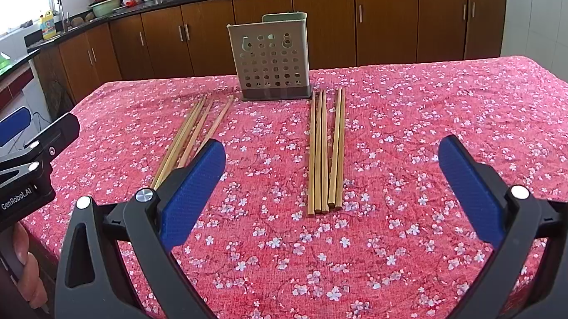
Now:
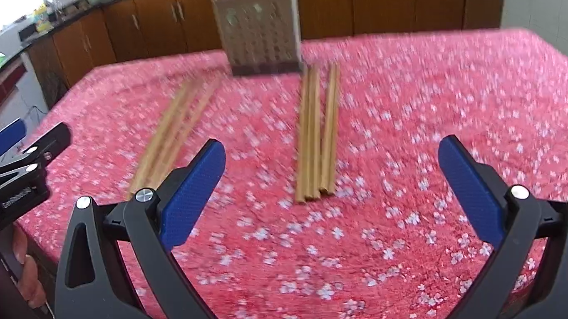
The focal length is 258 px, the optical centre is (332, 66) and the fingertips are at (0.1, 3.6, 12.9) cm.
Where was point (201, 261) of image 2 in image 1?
[217, 267]
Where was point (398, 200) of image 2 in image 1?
[399, 213]
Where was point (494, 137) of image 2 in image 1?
[489, 157]
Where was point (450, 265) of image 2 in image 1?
[447, 270]
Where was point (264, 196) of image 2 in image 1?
[277, 209]
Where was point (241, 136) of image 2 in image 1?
[254, 156]
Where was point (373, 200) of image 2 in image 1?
[377, 213]
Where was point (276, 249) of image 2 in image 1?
[288, 257]
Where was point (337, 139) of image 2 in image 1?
[343, 160]
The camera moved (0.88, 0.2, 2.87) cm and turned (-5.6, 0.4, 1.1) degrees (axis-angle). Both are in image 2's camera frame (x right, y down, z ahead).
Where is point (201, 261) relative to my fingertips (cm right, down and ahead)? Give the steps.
Match in image 1: (217, 267)
Lens distortion: significant, but it mostly cancels in the depth
Without the rotation = (217, 267) rotated by (5.6, -0.4, -1.1) degrees = (226, 232)
Shift in y = 232 - 261 = -29 px
Pixels from centre = 232 - 66 = 166 px
Depth = (focal length · move down - pixels from centre · move ahead) / shift = (258 · 0.2 - 166 · 2.87) / (-29) = (51.6 - 476.42) / (-29) = -424.82 / (-29) = 14.6 cm
Right of the camera ≈ -10.9 cm
Down from the camera ≈ 16.4 cm
Offset = (right, down, depth) - fingertips = (-10.9, 16.4, 14.6) - (0.1, 3.6, 12.9) = (-11.0, 12.8, 1.7) cm
Between the fingers? no
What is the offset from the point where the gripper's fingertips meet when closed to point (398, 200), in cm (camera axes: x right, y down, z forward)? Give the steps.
Match in image 1: (399, 213)
Lens distortion: too large to triangulate
Estimated depth ≈ 20.7 cm
Right of the camera ≈ 6.0 cm
Down from the camera ≈ 12.3 cm
Offset = (right, down, depth) - fingertips = (6.0, 12.3, 20.7) - (0.1, 3.6, 12.9) = (5.9, 8.7, 7.8) cm
Between the fingers? no
